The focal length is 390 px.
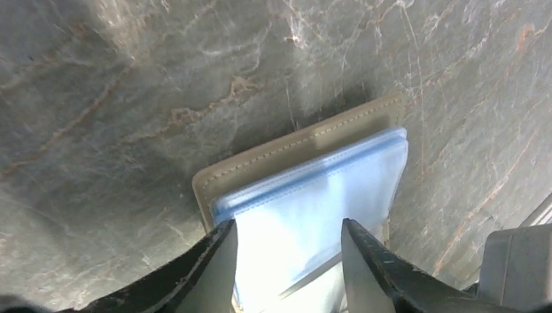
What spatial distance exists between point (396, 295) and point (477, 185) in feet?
0.91

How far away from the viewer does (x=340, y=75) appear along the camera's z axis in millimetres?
165

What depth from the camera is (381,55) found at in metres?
0.17

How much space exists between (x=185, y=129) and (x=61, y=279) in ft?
0.21

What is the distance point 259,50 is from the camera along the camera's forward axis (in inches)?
5.37

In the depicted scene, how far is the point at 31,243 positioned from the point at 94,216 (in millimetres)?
18

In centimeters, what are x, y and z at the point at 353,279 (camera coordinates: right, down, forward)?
(2.4, 3.8, 11.5)

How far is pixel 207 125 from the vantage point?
136 millimetres

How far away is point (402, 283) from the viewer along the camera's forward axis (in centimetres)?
8.2

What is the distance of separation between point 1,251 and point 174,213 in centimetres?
5.2

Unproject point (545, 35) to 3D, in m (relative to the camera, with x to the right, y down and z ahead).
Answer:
(0.195, -0.087, 0.272)

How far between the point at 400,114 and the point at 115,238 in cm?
14.8

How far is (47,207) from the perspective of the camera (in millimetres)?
114

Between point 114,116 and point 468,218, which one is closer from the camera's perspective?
point 114,116

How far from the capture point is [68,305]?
13.1 cm

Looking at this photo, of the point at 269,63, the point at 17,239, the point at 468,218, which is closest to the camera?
the point at 17,239

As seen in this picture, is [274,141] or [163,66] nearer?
[163,66]

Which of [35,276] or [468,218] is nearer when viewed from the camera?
[35,276]

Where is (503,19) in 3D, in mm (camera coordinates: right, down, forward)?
(136, -82, 226)

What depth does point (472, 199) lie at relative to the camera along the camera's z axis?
31.5cm

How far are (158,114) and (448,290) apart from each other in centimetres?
9.6

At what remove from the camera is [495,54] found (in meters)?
0.24

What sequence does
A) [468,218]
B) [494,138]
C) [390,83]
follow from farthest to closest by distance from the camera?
1. [468,218]
2. [494,138]
3. [390,83]
